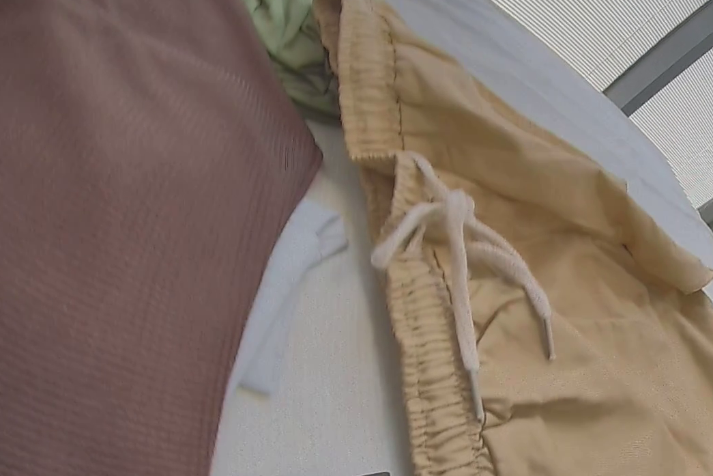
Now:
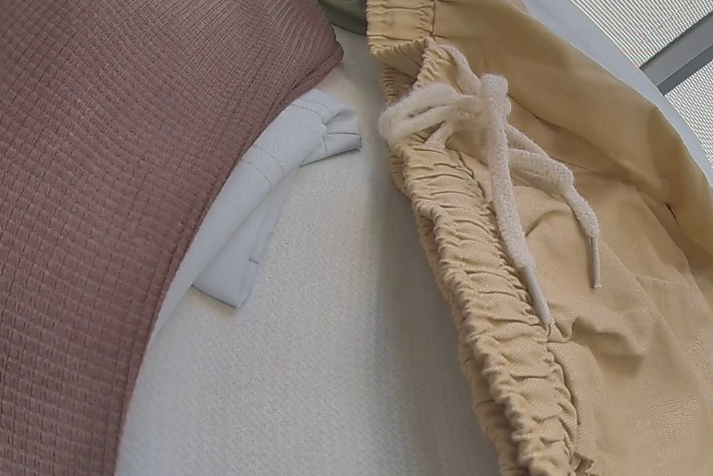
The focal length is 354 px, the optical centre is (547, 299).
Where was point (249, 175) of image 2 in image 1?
[267, 292]
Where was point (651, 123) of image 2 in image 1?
[599, 183]
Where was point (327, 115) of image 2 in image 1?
[318, 226]
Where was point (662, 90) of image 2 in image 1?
[626, 112]
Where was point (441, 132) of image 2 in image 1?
[417, 236]
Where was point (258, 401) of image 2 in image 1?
[299, 463]
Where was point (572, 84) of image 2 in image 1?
[522, 165]
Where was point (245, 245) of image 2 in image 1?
[273, 347]
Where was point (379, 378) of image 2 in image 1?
[382, 436]
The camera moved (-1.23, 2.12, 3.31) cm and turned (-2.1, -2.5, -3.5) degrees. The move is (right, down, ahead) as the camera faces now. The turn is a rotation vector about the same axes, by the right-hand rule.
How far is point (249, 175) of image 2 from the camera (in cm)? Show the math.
Same point in image 1: (267, 292)
Lens distortion: too large to triangulate
Depth by eye ≈ 7.5 cm
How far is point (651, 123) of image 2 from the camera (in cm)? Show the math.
Same point in image 1: (599, 183)
Lens distortion: too large to triangulate
Depth by eye ≈ 19.6 cm
